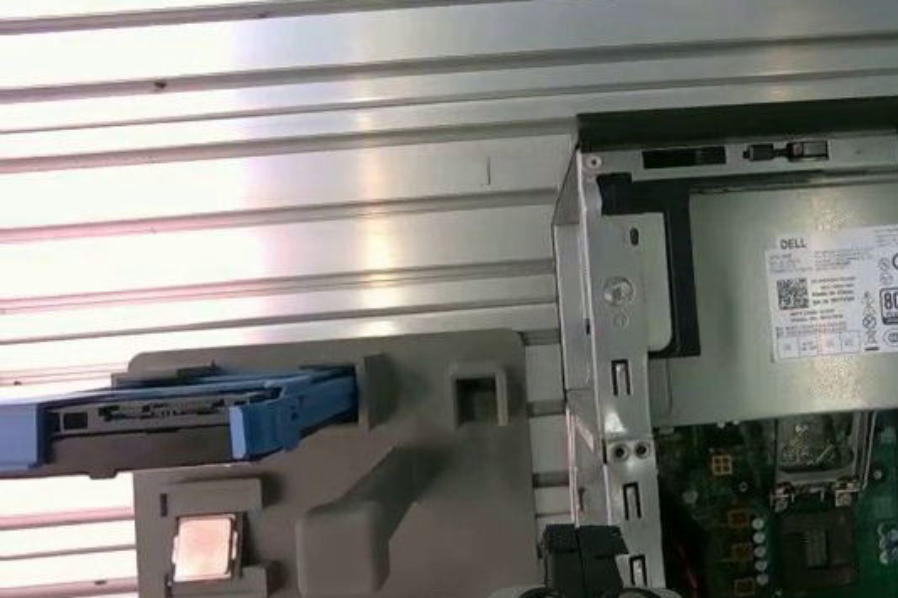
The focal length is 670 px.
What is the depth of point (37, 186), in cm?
37.8
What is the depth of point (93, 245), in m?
0.377
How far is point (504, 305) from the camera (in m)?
0.381
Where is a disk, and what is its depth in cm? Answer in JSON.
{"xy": [169, 418], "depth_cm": 22.0}
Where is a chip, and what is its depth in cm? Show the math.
Location: (208, 549)
Edges: (174, 549), (238, 549)
Span in the image = 238 - 174 = 64 px
True span ≈ 3.4 cm
Distance from the camera = focal length × true span / span in the image = 670 × 3.4 / 64 = 35.6 cm
